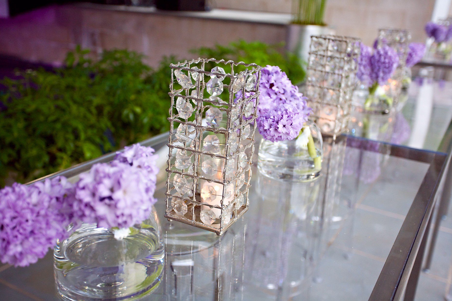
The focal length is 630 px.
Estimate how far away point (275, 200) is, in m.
1.105
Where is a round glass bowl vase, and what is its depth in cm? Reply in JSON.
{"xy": [292, 157], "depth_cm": 116.1}
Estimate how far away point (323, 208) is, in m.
1.089
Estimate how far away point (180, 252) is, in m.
0.947
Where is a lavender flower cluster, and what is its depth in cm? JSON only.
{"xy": [280, 106], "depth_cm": 105.8}
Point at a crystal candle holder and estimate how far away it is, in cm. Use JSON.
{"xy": [211, 141], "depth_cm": 94.2}
